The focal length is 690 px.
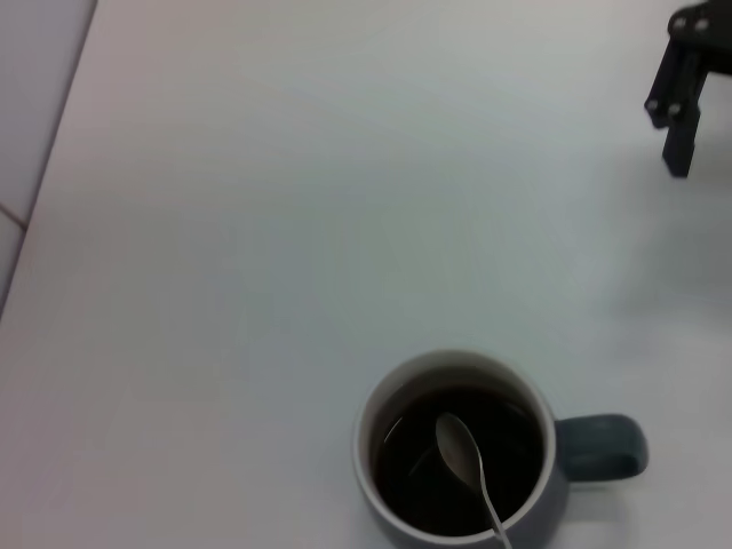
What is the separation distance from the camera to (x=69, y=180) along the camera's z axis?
20.08 inches

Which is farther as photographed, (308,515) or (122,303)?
(122,303)

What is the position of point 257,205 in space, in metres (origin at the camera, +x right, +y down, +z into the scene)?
(-0.066, -0.048, 0.459)

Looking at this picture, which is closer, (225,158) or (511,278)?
(511,278)

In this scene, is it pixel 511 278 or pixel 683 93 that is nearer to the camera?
pixel 683 93

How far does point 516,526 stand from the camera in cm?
27.1

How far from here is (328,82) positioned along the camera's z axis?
19.46 inches

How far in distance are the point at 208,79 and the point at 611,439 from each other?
388mm

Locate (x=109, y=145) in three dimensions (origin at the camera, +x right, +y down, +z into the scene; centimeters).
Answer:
(-18.3, -9.7, 51.7)

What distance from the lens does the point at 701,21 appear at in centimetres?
29.1

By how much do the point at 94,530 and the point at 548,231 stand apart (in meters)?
0.30

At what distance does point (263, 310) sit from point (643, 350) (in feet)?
0.70

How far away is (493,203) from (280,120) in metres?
0.17

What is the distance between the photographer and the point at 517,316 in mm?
381

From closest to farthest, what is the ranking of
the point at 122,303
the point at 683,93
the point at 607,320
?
the point at 683,93 → the point at 607,320 → the point at 122,303

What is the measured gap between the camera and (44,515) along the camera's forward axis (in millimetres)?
397

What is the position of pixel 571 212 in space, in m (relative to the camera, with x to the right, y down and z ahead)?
(0.122, -0.038, 0.403)

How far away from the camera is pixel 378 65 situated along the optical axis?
49.1 cm

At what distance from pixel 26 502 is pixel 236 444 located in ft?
0.42

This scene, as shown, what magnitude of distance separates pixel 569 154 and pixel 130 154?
0.30 metres

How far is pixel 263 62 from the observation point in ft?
1.70

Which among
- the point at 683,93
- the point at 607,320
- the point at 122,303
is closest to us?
the point at 683,93

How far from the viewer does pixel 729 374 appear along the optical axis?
0.34m
